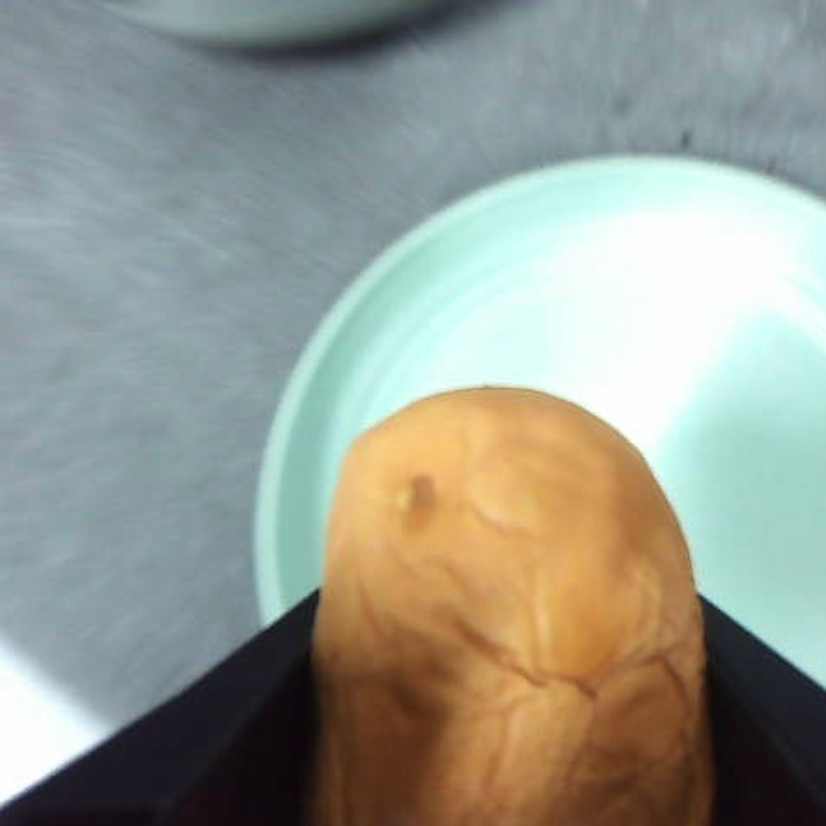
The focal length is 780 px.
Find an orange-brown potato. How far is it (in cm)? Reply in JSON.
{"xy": [509, 653], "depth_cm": 7.9}
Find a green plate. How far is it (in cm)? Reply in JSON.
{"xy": [818, 411], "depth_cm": 22.1}
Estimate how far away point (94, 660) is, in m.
0.249
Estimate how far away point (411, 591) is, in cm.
8.3
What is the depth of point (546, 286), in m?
0.239
